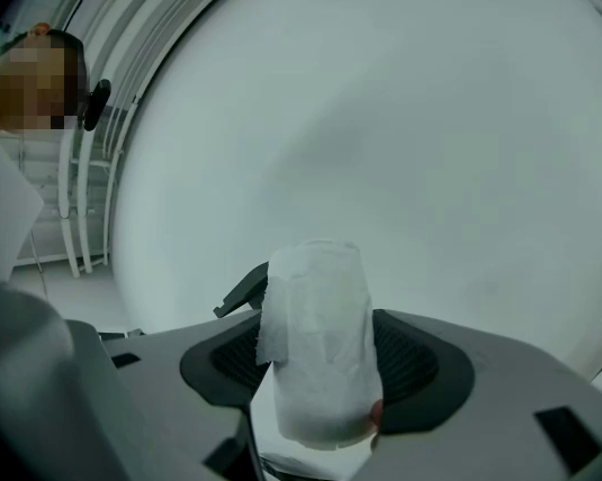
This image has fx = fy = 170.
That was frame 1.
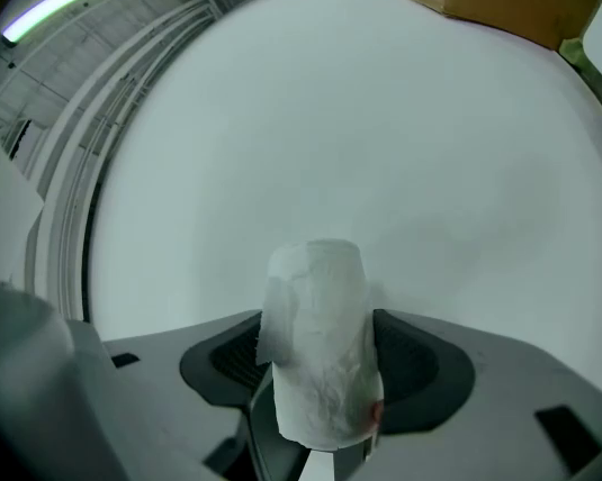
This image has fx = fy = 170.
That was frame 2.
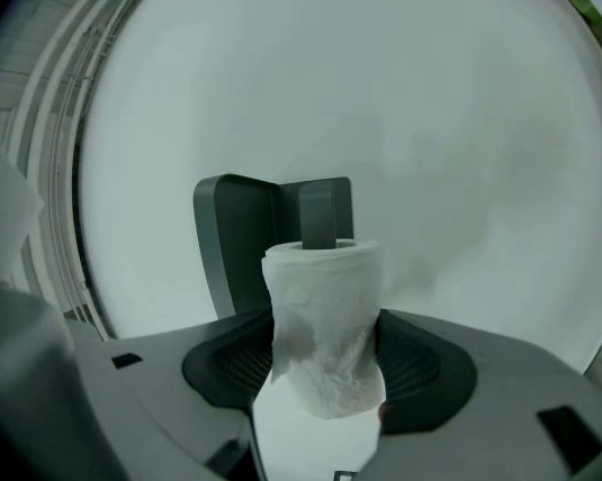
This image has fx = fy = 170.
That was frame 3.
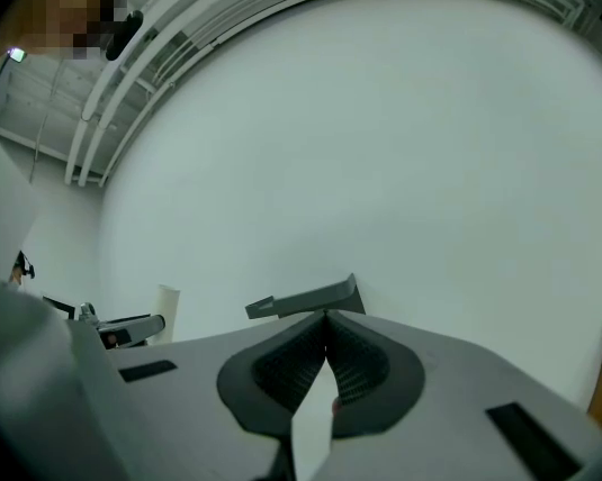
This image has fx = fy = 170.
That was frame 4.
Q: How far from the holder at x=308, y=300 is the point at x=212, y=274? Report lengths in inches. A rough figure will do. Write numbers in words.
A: Thirteen inches.
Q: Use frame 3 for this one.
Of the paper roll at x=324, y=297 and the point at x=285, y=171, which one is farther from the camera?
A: The point at x=285, y=171.
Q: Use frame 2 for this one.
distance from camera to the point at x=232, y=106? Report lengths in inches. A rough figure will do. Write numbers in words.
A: Eleven inches.
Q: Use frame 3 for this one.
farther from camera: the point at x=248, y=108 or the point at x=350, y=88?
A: The point at x=248, y=108.
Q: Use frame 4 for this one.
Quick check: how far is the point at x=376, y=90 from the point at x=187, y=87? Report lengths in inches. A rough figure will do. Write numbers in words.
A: Forty-five inches.
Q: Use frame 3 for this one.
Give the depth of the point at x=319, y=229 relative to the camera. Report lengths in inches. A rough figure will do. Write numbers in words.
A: Four inches.
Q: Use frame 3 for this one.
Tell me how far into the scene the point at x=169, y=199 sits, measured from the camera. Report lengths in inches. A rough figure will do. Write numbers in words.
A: Ten inches.
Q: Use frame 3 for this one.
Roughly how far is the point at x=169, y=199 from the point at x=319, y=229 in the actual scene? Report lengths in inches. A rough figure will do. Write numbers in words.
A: Twelve inches.
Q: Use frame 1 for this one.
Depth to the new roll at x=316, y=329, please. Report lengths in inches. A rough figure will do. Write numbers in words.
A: Four inches.
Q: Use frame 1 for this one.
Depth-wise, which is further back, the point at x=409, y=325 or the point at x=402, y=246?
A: The point at x=402, y=246.
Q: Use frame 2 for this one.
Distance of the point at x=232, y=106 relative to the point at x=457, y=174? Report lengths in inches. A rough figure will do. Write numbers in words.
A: Seventeen inches.
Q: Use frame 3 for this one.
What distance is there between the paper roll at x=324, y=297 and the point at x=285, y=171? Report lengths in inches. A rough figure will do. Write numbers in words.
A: Six inches.
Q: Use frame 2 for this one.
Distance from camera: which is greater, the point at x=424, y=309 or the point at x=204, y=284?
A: The point at x=204, y=284.
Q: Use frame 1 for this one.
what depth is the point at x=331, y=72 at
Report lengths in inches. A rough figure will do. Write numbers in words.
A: Ten inches.
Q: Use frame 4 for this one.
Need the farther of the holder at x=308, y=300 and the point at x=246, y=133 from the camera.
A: The point at x=246, y=133.
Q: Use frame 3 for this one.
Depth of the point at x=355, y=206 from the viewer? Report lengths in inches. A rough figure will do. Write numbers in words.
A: Seven inches.
